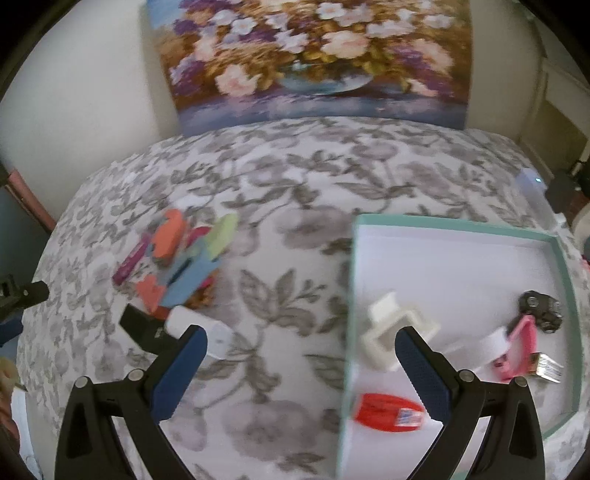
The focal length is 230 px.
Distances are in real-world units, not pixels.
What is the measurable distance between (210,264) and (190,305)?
0.182 feet

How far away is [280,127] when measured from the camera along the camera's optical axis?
349 millimetres

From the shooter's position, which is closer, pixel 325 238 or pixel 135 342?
pixel 135 342

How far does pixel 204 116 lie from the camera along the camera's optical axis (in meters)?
0.37

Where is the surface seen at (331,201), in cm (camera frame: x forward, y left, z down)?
(24.4, -3.6, -6.5)

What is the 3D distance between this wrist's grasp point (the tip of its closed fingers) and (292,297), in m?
0.07

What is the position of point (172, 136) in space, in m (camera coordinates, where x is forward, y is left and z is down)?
(0.466, 0.333, -0.326)

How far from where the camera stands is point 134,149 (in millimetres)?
475

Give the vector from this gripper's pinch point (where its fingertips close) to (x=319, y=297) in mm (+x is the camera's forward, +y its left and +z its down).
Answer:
(65, -16, -5)

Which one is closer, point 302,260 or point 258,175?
point 302,260

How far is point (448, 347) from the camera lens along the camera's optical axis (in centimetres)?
15.0

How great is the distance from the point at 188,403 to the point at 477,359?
0.26 metres

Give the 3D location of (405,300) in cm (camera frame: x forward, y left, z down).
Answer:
(17.8, -9.1, 3.4)

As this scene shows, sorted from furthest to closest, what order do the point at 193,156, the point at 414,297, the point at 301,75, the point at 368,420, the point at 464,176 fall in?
the point at 193,156, the point at 301,75, the point at 464,176, the point at 414,297, the point at 368,420

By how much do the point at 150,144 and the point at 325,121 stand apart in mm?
490

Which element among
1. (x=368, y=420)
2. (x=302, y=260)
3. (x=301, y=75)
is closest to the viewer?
(x=368, y=420)

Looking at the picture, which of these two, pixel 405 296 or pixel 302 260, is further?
pixel 302 260

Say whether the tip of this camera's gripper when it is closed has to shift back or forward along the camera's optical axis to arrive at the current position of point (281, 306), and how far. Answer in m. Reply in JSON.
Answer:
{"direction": "forward", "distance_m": 0.065}

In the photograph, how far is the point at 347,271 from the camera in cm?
20.2

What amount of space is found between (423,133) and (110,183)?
68.3 centimetres

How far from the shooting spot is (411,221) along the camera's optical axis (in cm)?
18.9

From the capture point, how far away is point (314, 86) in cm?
31.2

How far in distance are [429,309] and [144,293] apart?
269 mm

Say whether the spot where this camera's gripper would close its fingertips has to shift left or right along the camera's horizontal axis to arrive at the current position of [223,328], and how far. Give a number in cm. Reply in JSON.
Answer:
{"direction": "left", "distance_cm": 6.1}

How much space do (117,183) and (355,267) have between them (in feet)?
1.75

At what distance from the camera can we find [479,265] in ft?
0.59

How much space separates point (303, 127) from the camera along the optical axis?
0.34 meters
